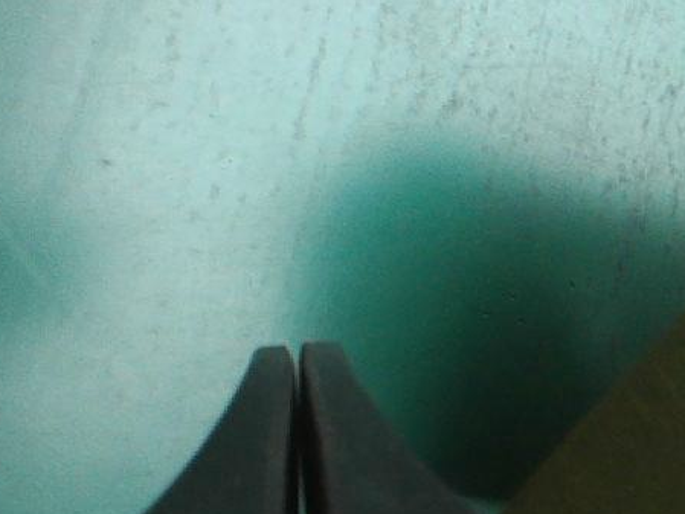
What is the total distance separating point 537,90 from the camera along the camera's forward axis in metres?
0.299

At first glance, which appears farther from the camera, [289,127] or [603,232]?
[603,232]

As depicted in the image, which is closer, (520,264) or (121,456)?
(121,456)

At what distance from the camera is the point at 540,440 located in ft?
1.040

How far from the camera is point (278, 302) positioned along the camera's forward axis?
0.253 m

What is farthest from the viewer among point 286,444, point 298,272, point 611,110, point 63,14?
point 611,110

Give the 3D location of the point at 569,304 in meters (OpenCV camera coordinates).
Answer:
(0.092, 0.019, 0.318)

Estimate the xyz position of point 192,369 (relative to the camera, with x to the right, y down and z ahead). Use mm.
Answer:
(-48, 36, 241)

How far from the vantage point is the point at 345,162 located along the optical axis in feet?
0.853

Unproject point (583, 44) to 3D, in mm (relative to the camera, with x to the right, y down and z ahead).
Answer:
(97, -86, 308)

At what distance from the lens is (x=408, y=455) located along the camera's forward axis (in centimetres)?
8.7

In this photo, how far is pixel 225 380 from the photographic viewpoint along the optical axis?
24.6 centimetres

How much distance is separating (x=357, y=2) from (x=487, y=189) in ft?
0.287

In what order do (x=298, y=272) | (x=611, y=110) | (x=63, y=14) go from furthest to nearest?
(x=611, y=110) → (x=298, y=272) → (x=63, y=14)

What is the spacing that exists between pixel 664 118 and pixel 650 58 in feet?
0.087

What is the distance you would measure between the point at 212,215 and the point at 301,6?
76mm

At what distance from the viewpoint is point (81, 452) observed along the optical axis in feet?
0.742

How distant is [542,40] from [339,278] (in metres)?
0.126

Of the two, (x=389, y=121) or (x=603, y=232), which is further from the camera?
(x=603, y=232)

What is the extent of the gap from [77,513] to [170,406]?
0.131ft

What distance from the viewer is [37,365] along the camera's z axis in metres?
0.217

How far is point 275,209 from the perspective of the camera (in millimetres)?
249

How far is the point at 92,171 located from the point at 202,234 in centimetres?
3.9
